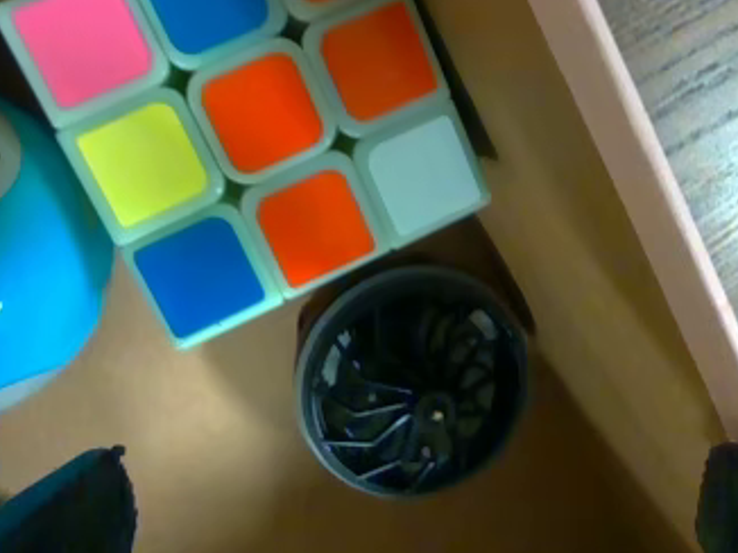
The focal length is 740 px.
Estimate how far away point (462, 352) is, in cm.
15.9
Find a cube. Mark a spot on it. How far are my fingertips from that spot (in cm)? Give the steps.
Where the fingertips would meet: at (414, 487), depth ~ 9.5 cm
Cube: at (73, 23), depth ~ 10.4 cm
Forward = object depth - fingertip depth = 10.4 - 9.5 = 0.9 cm
Right of the fingertips ~ -4.9 cm
Down from the fingertips ~ -6.3 cm
Straight-line distance = sqrt(forward**2 + right**2 + down**2) = sqrt(0.9**2 + (-4.9)**2 + (-6.3)**2) = 8.0 cm
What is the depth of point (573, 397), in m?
0.181
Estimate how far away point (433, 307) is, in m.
0.157
